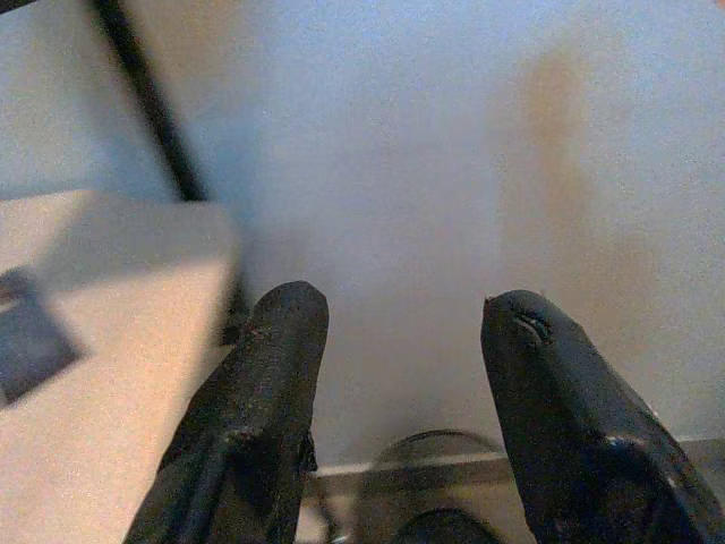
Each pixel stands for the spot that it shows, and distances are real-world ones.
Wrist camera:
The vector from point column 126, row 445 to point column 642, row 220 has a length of 52.7 cm.
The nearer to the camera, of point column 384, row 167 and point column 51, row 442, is point column 51, row 442.
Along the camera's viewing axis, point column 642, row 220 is 50.7 cm out.
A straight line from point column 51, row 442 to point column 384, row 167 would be 33.4 cm long.
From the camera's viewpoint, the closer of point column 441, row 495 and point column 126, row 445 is point column 126, row 445.
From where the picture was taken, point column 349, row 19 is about 36.2 cm away.
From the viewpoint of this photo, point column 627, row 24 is 37.6 cm away.
